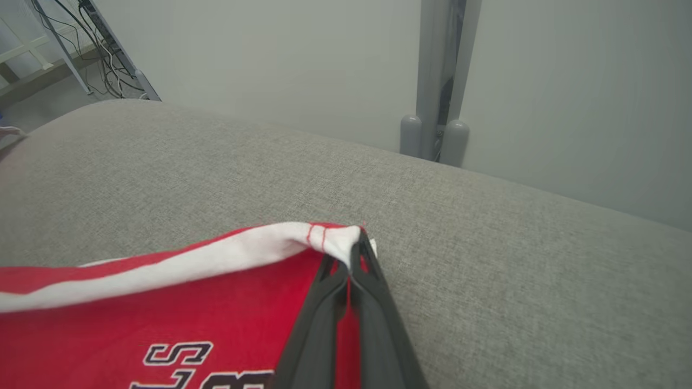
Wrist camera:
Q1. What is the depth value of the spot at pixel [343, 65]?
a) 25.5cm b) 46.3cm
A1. b

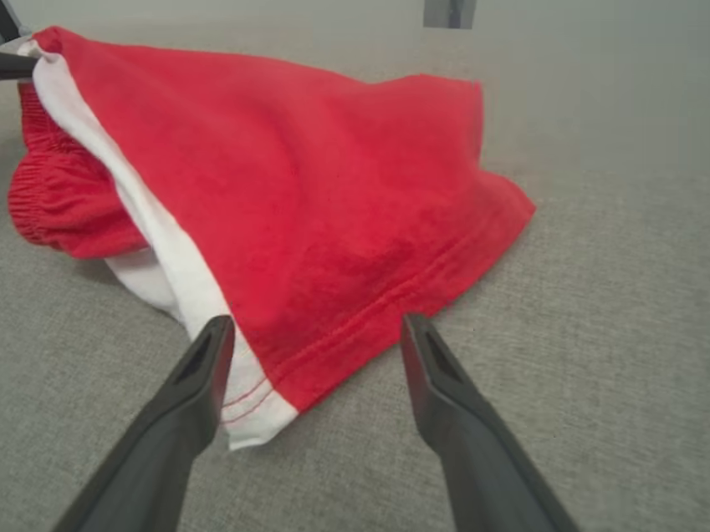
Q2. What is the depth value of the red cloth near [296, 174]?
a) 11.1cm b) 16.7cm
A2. b

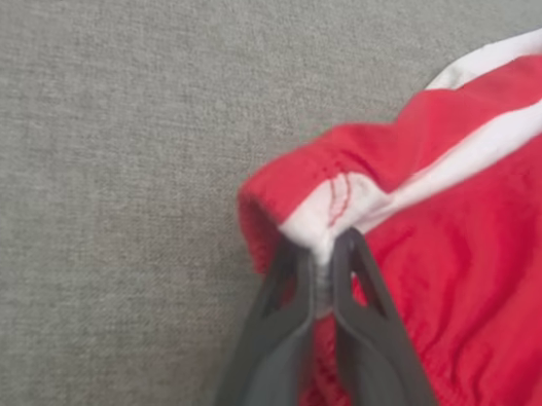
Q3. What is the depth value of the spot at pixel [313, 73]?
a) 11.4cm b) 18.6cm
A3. b

